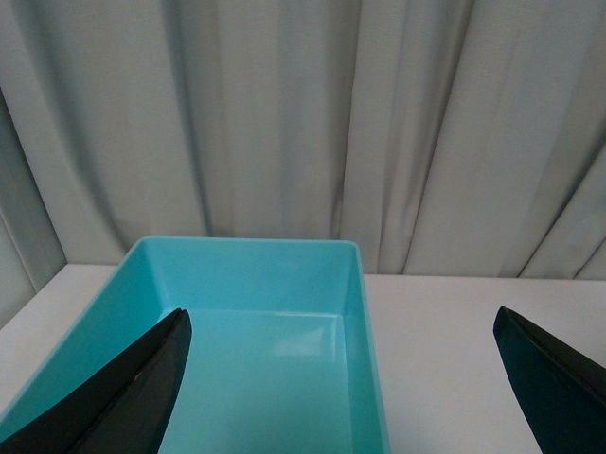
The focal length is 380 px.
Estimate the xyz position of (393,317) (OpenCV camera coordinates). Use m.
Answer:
(0.110, 0.103, 0.460)

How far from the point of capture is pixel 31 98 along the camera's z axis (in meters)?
0.396

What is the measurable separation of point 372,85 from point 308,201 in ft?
0.499

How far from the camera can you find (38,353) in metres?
0.411

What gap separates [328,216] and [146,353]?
0.401m

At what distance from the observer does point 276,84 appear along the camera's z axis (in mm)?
378

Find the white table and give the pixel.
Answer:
(454, 331)

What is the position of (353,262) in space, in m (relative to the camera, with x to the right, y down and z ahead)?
(0.054, 0.032, 0.398)

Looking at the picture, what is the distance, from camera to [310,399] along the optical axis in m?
0.361

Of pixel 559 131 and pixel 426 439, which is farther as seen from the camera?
pixel 559 131

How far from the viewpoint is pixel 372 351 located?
0.896ft

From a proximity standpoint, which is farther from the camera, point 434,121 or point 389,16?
point 434,121

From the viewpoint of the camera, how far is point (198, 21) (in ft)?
1.191

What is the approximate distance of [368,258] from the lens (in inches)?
20.04

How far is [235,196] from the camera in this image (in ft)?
1.484

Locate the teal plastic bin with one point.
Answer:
[247,253]

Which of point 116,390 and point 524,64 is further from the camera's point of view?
point 524,64

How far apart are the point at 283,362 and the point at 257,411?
2.41 inches

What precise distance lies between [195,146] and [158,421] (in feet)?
1.259
